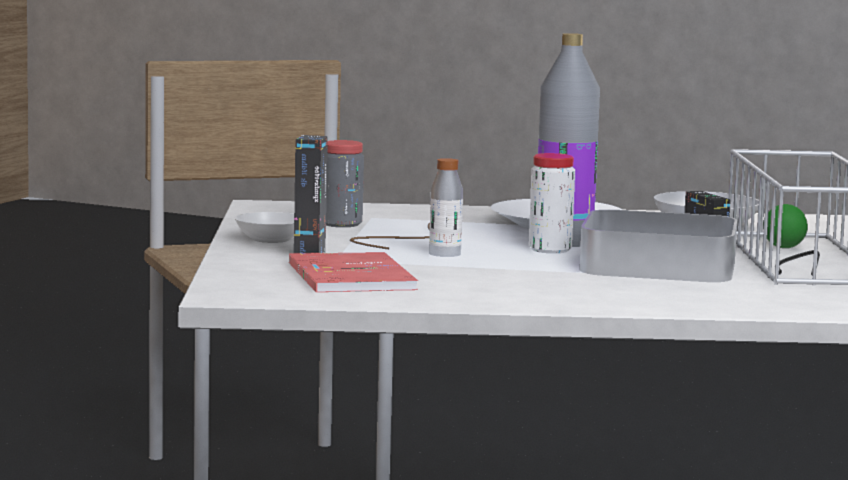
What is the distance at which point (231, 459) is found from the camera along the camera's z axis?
430.2 cm

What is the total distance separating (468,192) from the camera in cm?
685.6

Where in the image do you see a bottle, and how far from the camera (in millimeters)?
(446,210), 2850 millimeters

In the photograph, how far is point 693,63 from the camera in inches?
254.36

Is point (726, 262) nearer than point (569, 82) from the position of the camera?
Yes

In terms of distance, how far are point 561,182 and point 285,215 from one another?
423 millimetres

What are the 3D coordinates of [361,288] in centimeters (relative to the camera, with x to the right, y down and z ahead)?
(-8.1, 6.3, 261.2)

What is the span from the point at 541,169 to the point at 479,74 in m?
3.906

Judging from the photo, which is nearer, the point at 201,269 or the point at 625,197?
the point at 201,269

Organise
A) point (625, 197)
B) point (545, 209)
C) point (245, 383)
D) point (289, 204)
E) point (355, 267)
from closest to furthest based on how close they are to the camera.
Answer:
1. point (355, 267)
2. point (545, 209)
3. point (289, 204)
4. point (245, 383)
5. point (625, 197)

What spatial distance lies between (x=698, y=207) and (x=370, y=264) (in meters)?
0.591

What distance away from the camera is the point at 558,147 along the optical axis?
294.3 centimetres

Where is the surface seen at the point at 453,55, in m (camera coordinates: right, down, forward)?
(0.100, -0.626, 6.801)

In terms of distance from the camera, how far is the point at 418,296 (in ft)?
8.501

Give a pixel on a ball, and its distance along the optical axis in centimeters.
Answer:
(789, 227), 297.0 centimeters

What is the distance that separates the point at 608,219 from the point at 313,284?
0.530 meters

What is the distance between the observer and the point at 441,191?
2846mm

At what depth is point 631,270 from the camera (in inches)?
108.28

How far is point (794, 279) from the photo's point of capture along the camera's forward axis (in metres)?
2.732
